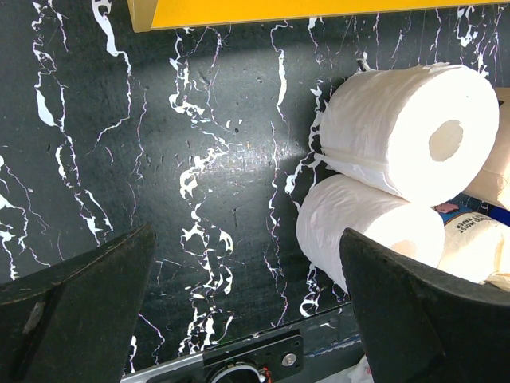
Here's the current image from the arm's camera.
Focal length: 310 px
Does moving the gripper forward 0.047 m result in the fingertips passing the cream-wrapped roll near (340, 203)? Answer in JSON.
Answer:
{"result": false}
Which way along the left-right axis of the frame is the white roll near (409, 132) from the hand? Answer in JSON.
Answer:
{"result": "right"}
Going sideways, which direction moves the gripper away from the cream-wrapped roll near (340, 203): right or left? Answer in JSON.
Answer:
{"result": "left"}
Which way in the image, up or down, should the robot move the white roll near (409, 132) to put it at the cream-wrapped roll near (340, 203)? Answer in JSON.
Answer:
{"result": "down"}
